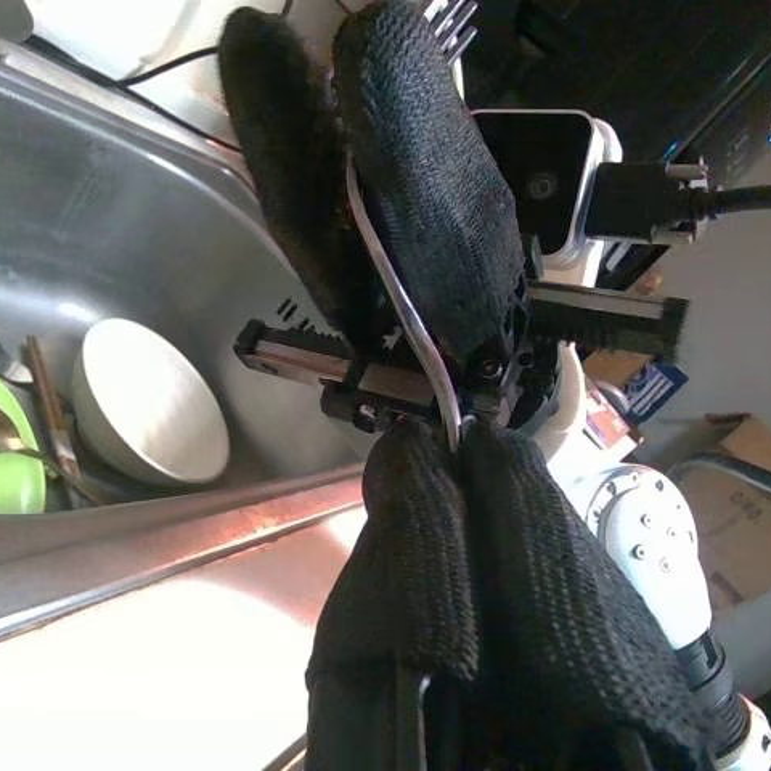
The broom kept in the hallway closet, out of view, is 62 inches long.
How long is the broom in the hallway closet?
62 inches long
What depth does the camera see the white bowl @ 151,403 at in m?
0.563
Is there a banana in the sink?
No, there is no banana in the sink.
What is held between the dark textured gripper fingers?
The gripper fingers are holding a metal fork.
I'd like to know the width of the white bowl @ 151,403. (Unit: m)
0.155
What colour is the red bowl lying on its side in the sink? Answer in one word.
White
